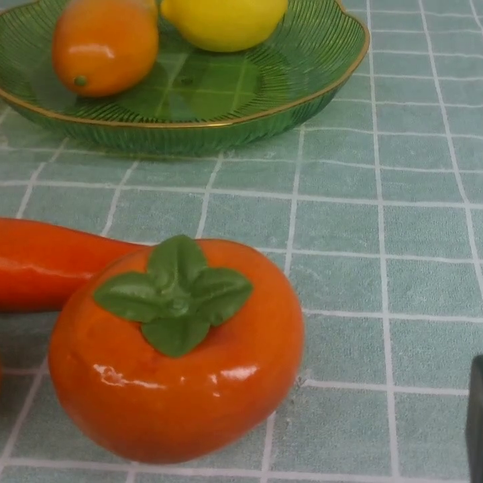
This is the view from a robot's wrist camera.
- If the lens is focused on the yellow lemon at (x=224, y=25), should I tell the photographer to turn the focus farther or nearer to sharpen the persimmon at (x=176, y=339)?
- Nearer.
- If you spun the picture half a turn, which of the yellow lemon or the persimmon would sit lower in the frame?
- The yellow lemon.
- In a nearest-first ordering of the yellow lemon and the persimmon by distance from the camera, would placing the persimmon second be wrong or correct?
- Wrong.
